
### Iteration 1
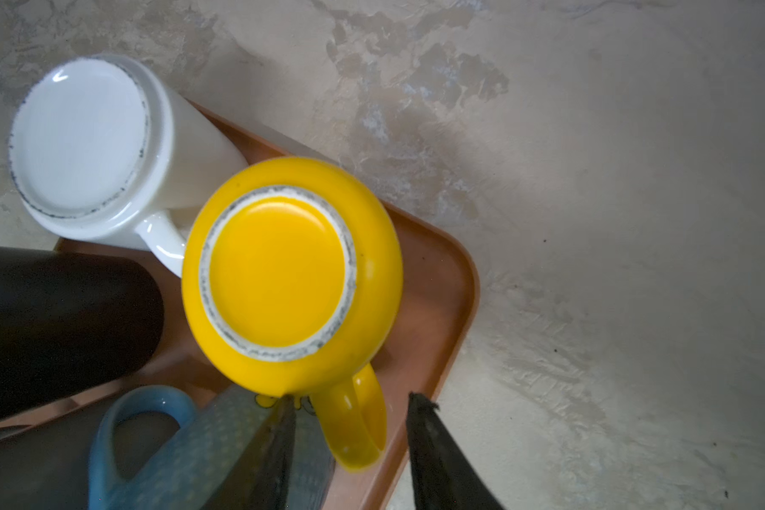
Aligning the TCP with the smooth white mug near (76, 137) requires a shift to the left.
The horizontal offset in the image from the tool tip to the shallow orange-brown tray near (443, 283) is 2 inches right.

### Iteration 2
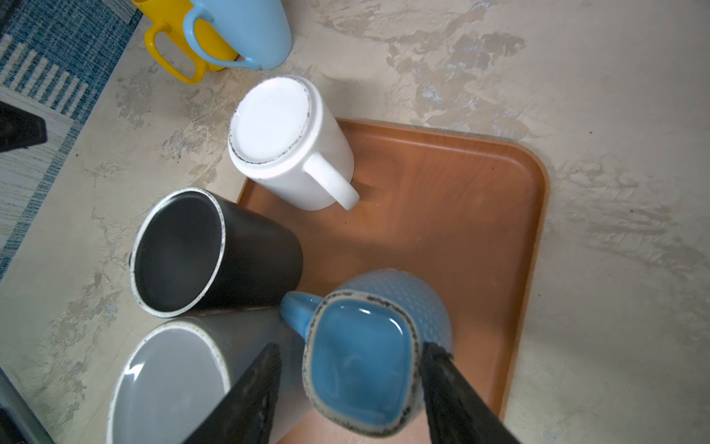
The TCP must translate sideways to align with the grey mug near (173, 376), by 3 inches left.

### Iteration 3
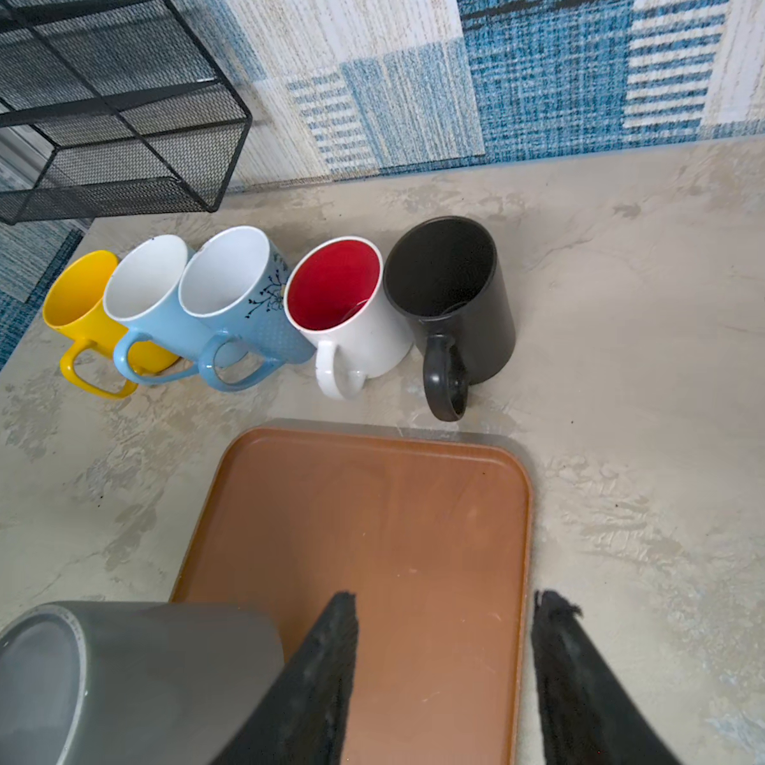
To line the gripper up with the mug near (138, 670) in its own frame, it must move 4 inches down.

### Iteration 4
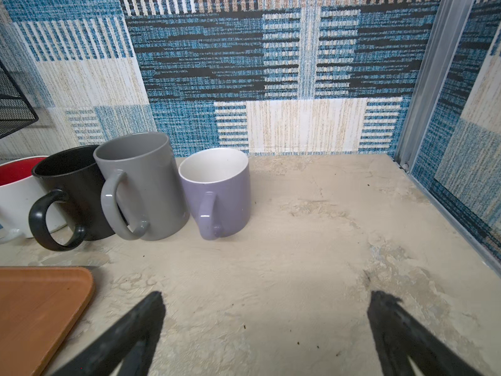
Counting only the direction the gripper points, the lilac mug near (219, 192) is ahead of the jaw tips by 6 inches.
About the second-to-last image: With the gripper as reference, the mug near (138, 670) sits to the left.
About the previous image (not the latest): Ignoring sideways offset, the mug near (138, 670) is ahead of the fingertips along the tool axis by 2 inches.
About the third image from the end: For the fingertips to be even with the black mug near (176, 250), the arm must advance 3 inches.
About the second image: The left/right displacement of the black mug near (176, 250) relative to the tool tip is 4 inches left.
